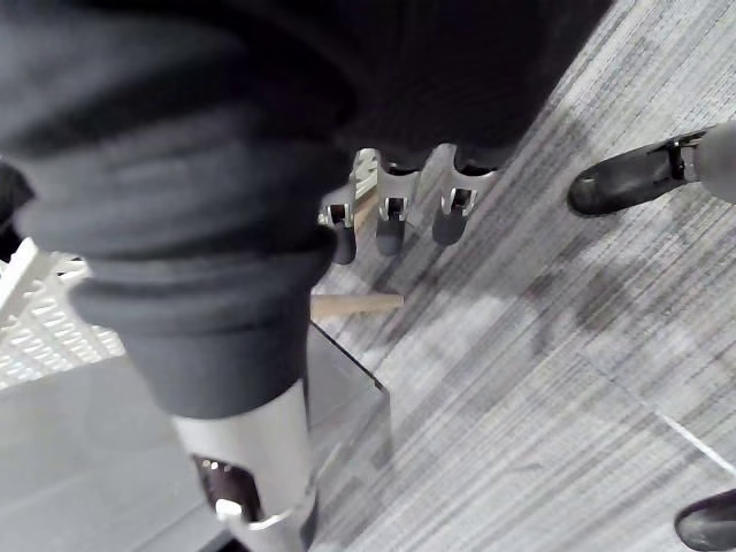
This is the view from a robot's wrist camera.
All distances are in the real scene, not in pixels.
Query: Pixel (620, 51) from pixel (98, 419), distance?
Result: Best guess: 29.9 in.
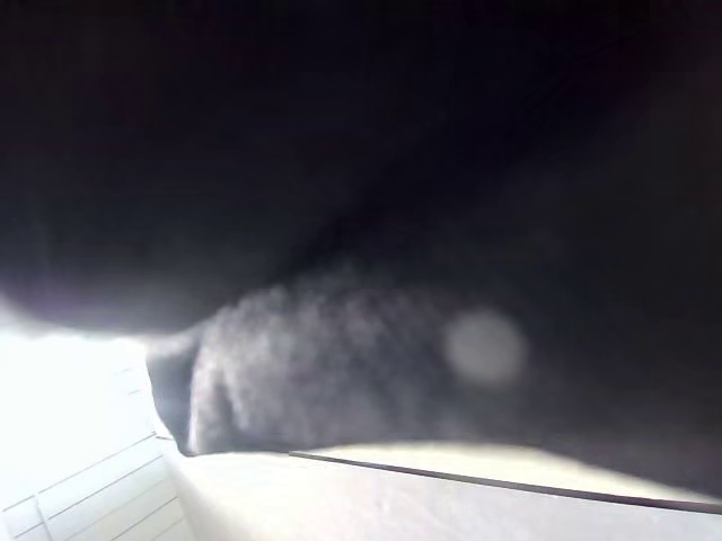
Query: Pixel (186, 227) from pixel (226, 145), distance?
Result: Best guess: 0.7 in.
